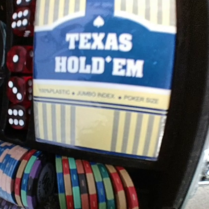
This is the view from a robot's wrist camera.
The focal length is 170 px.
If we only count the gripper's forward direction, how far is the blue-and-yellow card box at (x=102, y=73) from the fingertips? The blue-and-yellow card box at (x=102, y=73) is 0.7 centimeters ahead.
